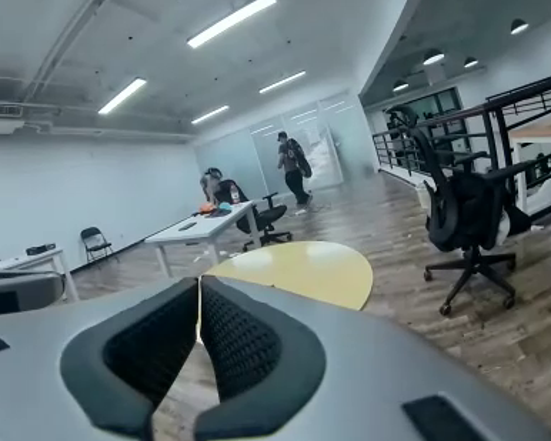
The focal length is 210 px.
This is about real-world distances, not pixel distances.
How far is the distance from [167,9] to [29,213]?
415.6cm

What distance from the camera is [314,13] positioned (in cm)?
324.9

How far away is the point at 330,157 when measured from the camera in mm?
5734

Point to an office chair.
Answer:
(467,214)

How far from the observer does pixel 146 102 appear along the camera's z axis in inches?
171.64

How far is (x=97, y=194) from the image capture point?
3.521 m

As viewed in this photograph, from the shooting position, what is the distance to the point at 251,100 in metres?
5.444

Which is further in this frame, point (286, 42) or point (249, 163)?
point (249, 163)

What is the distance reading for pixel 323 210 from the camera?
3979mm

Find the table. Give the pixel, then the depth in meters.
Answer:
[311,273], 0.709 meters

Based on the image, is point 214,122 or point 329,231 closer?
point 329,231

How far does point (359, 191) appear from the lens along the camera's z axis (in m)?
4.495

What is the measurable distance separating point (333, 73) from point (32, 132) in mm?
7108

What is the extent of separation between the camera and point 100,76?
250.8cm

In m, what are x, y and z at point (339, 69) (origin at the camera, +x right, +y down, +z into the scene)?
(1.895, -3.730, 4.923)

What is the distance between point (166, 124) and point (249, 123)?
2425 mm

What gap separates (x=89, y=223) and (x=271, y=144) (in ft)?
16.086

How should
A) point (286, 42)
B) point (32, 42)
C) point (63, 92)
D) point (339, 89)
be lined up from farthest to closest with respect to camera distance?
point (339, 89), point (286, 42), point (63, 92), point (32, 42)

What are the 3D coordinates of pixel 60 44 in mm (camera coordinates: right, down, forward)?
(-2452, -2063, 1160)
